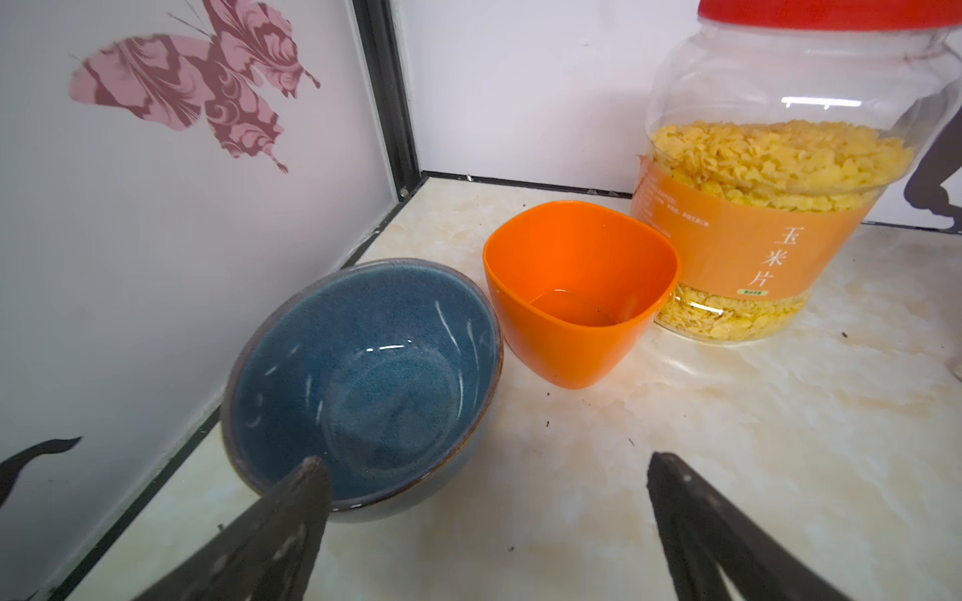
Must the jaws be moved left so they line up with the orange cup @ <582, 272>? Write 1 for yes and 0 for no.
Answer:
0
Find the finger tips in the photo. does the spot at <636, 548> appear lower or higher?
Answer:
The spot at <636, 548> is lower in the photo.
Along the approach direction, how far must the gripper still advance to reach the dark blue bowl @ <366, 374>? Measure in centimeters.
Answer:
11.6 centimeters forward.
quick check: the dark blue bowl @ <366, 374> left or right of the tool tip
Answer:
Looks like left.
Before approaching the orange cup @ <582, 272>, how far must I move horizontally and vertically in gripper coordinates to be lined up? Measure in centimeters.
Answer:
You'd move 8.1 centimeters right and 2.5 centimeters down.
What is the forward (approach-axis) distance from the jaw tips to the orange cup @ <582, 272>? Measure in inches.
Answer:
7.4 inches.
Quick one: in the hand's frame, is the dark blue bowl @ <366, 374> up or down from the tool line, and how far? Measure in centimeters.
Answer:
Move the gripper 6.3 centimeters down.
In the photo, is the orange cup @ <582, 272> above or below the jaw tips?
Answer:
The orange cup @ <582, 272> appears above the jaw tips in the photo.
